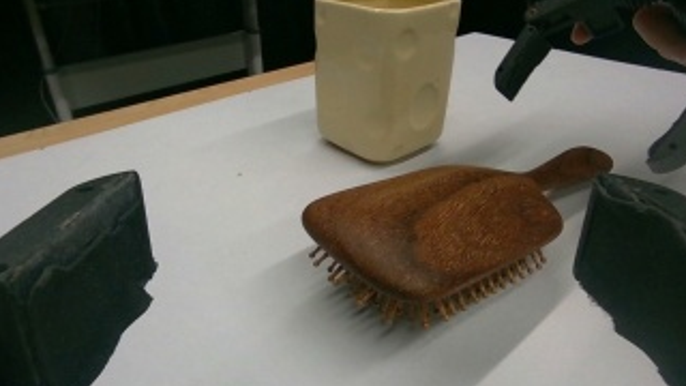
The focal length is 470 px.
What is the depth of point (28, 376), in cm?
6.2
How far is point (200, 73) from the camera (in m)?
1.807
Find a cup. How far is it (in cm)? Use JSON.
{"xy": [384, 26], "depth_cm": 28.9}
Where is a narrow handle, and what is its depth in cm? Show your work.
Location: (584, 161)
Edges: (563, 151), (574, 184)
Size in the image = sqrt((574 - 563)^2 + (184 - 151)^2) = 35 px
True size ≈ 2.2 cm
Distance = focal length * true size / size in the image = 470 * 2.2 / 35 = 29.5 cm
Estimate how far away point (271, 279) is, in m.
0.246
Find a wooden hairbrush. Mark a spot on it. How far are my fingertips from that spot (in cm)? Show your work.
Where the fingertips would meet: pixel (350, 190), depth ≈ 10.8 cm
Wooden hairbrush: pixel (431, 236), depth ≈ 21.0 cm
Forward = object depth - fingertip depth = 21.0 - 10.8 = 10.2 cm
Right of the fingertips ≈ 4.1 cm
Down from the fingertips ≈ 1.7 cm
Straight-line distance = sqrt(forward^2 + right^2 + down^2) = sqrt(10.2^2 + 4.1^2 + 1.7^2) = 11.1 cm
